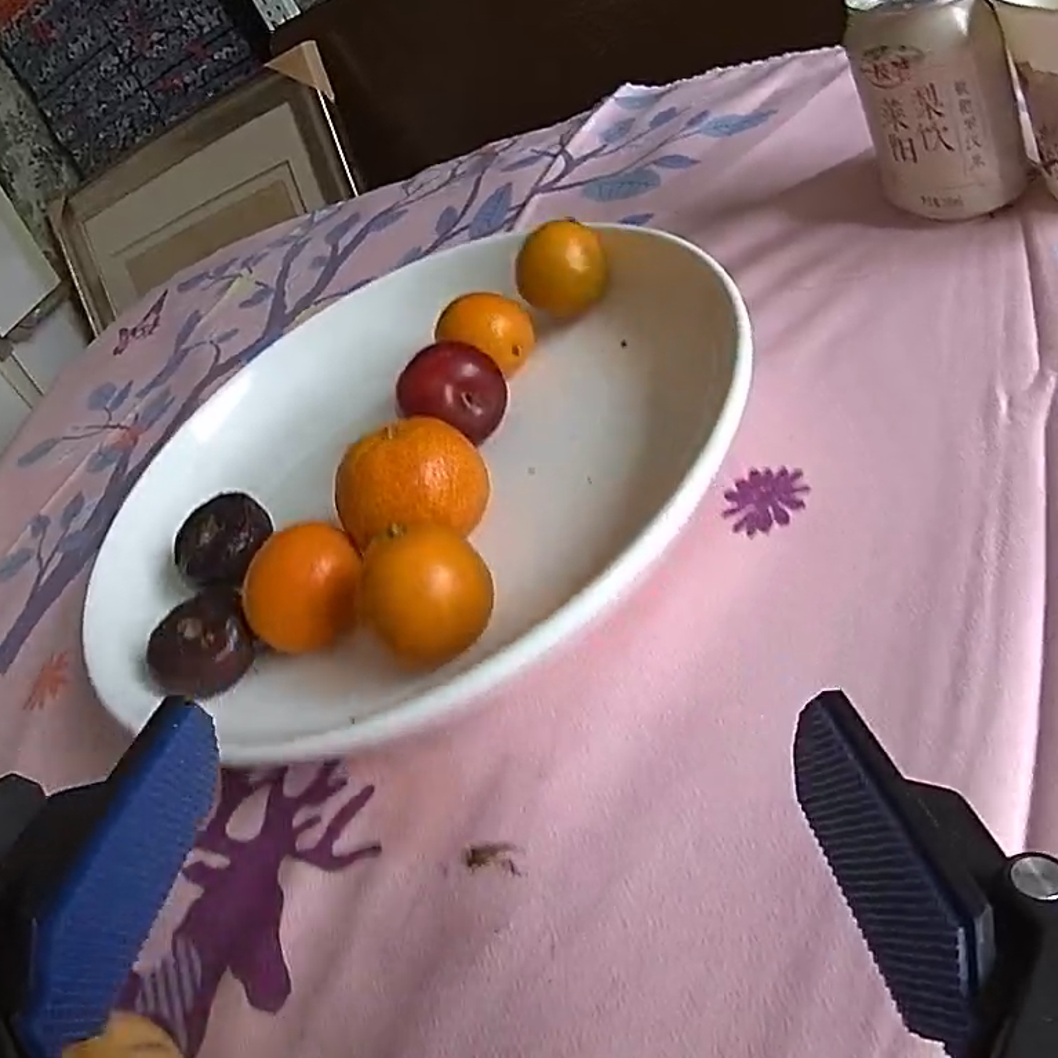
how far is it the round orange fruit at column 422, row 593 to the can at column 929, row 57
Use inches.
9.9 inches.

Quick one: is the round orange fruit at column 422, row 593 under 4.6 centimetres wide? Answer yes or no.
Yes.

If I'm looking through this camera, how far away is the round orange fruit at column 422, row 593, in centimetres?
21.4 centimetres.

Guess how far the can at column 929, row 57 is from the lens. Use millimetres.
251 millimetres.

